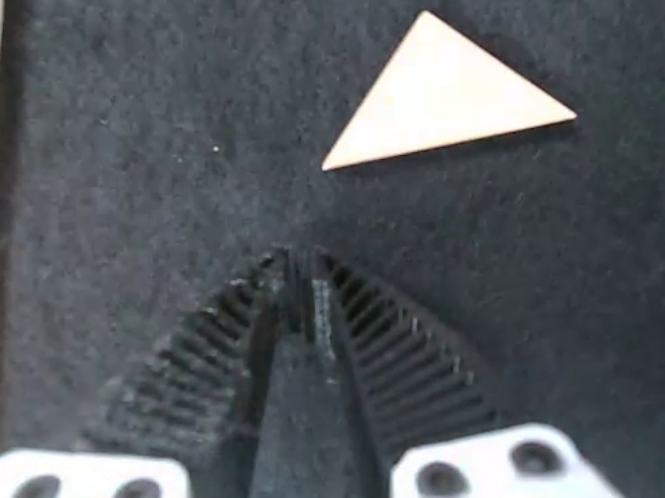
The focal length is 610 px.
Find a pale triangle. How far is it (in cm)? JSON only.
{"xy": [444, 98], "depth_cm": 11.7}
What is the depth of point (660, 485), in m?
0.136
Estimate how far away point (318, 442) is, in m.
0.135
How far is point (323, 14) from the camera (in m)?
0.119
